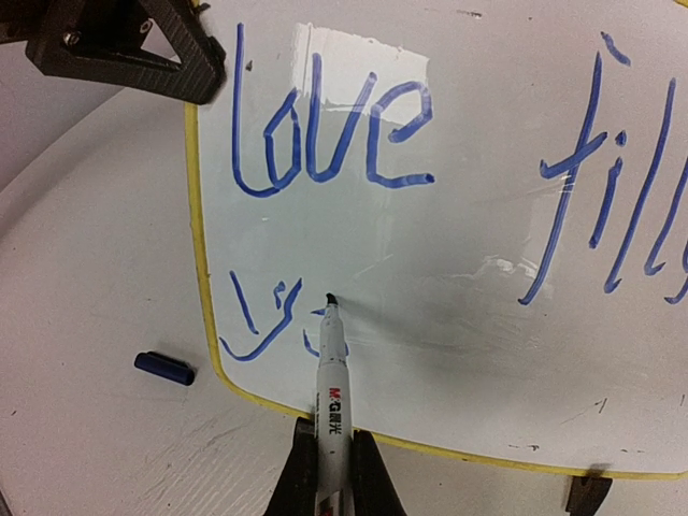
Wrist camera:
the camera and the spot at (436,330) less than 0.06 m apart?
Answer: no
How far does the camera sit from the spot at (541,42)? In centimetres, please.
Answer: 8.1 cm
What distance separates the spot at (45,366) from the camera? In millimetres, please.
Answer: 225 mm
